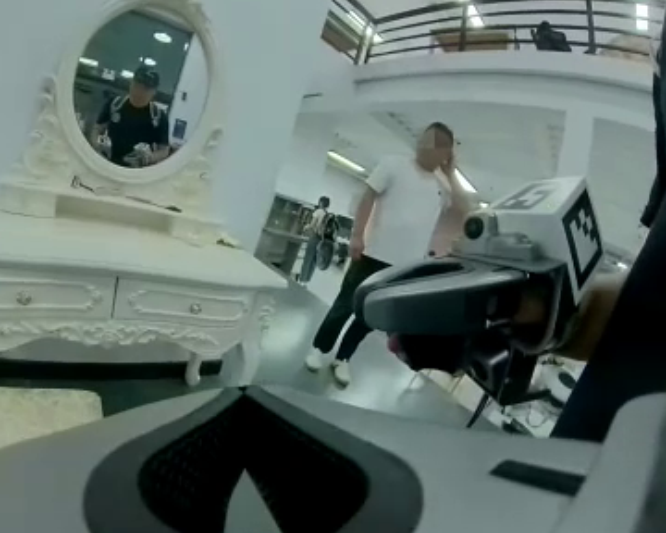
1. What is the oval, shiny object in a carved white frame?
A mirror
2. how far away is the surface at (319, 36) from the point located at (15, 424)
In meters, please. Roughly is fine. Reply in plain English.
distance from the point located at (15, 424) to the surface at (319, 36) is roughly 1.69 m
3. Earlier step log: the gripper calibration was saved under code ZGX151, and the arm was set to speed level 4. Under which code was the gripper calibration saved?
The gripper calibration was saved under code ZGX151.
4. Which is further into the scene, the point located at (15, 424) or the surface at (319, 36)? Reply in plain English.
As for the point located at (15, 424) and the surface at (319, 36), the farther away is the surface at (319, 36).
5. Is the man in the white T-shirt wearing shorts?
No, he is wearing long dark trousers.
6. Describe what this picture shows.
A bright indoor space with an ornate white dressing table on the left, a man standing with a hand near his face, a gripper device with a black-and-white marker on the right, and a railing above.
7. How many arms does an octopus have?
An octopus has eight arms.
